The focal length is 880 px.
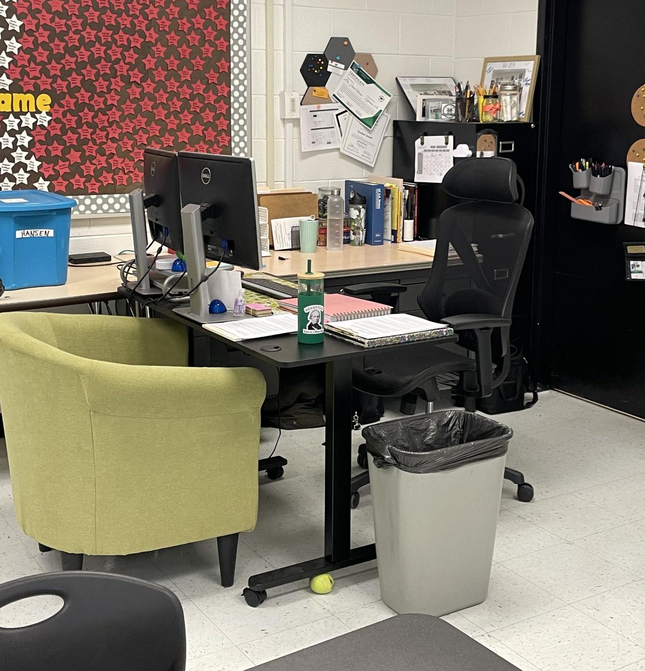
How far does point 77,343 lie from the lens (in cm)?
293

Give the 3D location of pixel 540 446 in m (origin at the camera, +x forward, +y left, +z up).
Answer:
(3.83, -0.95, -0.48)

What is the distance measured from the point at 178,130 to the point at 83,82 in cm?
47

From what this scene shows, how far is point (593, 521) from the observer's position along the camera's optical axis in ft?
10.3

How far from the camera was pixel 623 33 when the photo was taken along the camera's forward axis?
3.95 meters

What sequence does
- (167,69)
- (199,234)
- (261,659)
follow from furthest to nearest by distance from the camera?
(167,69) → (199,234) → (261,659)

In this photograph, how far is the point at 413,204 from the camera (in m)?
4.43

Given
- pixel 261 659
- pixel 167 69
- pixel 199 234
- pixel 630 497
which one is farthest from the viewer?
pixel 167 69

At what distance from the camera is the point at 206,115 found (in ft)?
13.4

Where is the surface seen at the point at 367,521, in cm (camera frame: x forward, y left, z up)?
(312, -16, -66)

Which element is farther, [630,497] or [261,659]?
[630,497]

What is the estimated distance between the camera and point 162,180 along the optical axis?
309 cm

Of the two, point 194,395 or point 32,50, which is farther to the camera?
point 32,50

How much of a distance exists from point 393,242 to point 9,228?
6.31ft

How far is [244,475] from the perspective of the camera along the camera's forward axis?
2.57m

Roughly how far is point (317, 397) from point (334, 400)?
0.61m

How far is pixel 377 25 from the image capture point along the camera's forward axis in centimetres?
446

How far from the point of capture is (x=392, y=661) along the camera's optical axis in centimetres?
111

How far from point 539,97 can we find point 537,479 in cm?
193

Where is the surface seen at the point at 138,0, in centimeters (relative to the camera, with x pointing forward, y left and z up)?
(379, 79, 145)

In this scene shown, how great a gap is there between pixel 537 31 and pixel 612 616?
2.88 meters

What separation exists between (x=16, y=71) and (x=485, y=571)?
269 cm

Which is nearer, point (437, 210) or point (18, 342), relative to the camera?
point (18, 342)
